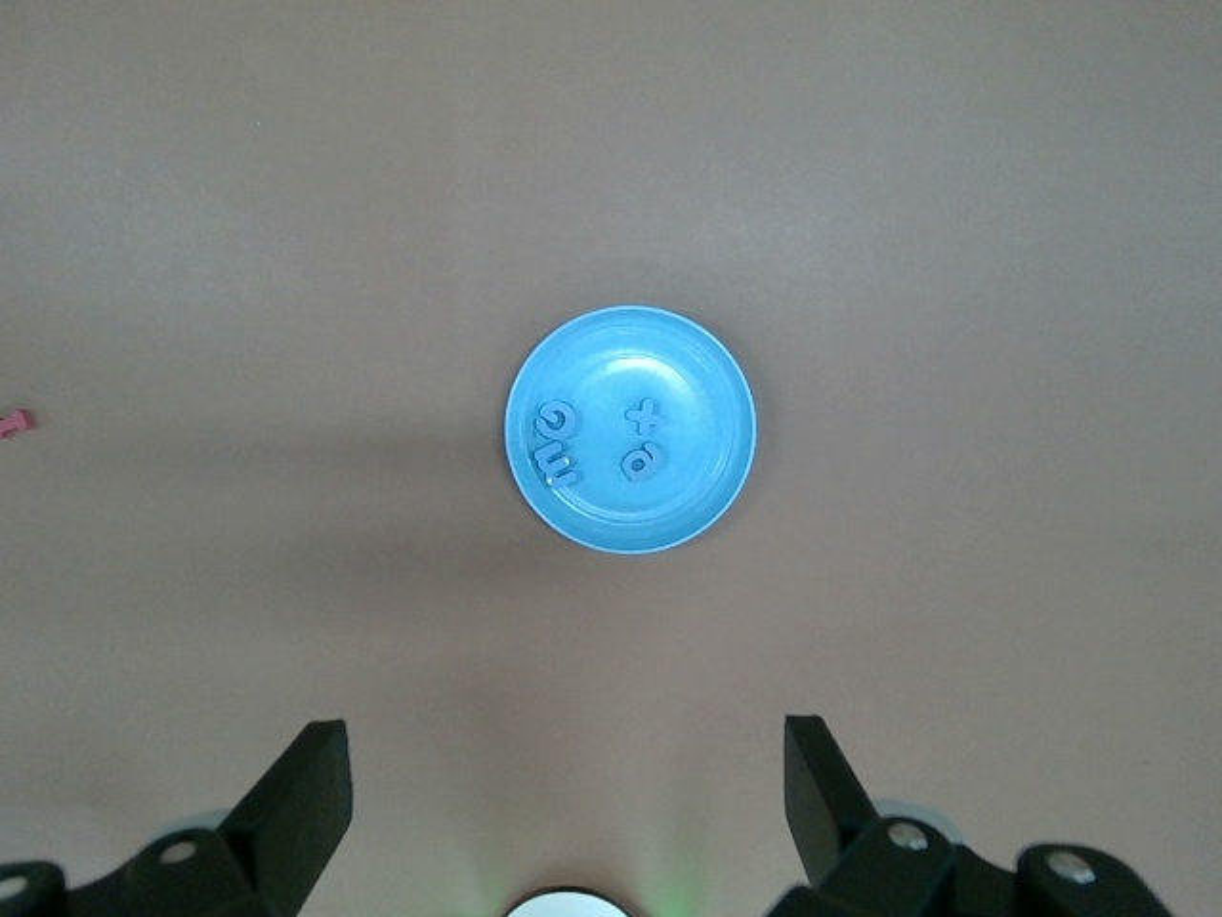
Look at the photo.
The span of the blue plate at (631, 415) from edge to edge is 19.6cm.
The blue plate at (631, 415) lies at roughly 60.0cm from the camera.
